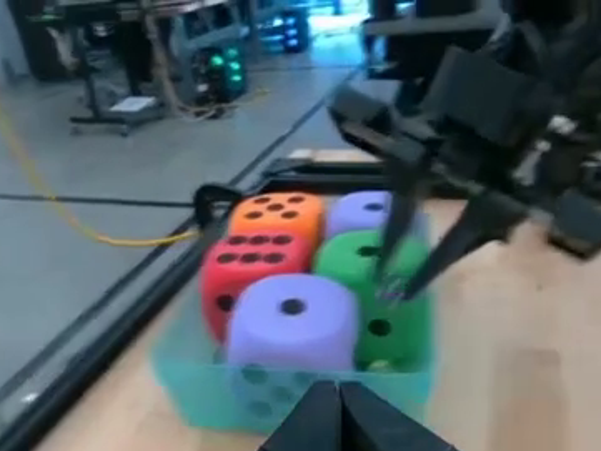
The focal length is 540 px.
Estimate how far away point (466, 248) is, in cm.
31.9
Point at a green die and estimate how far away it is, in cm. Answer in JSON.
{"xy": [393, 333], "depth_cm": 37.2}
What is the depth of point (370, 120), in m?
0.327
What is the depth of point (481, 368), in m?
0.401
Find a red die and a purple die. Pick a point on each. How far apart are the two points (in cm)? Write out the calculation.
Red die: at (250, 257), depth: about 41.1 cm
Purple die: at (293, 323), depth: about 32.7 cm
Gap in the image plane: about 5.7 cm
Depth gap = 41.1 - 32.7 = 8.4 cm
Total distance = sqrt(gap in the image plane^2 + depth gap^2) = sqrt(5.7^2 + 8.4^2) = 10.2 cm
